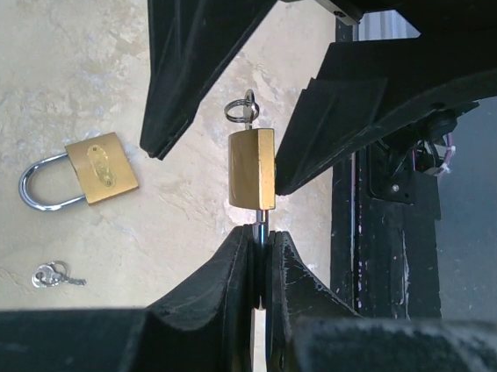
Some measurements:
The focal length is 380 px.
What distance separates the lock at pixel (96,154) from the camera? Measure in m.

around 0.382 m

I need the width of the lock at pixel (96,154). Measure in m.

around 0.052 m

